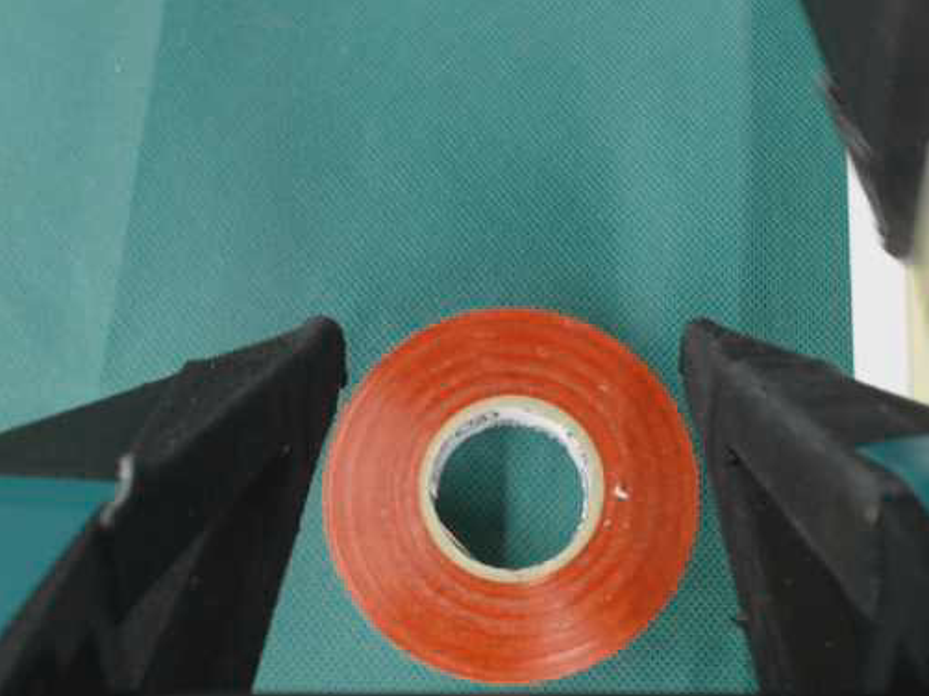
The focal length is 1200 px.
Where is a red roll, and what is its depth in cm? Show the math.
Location: (548, 372)
Opposite edges: (324, 496), (696, 496)
Size in pixels = 696 - 324 = 372 px
True size ≈ 7.3 cm
Distance = focal length * true size / size in pixels = 1200 * 7.3 / 372 = 23.5 cm
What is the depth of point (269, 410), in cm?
12.5
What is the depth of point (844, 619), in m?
0.119
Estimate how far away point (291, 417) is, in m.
0.133
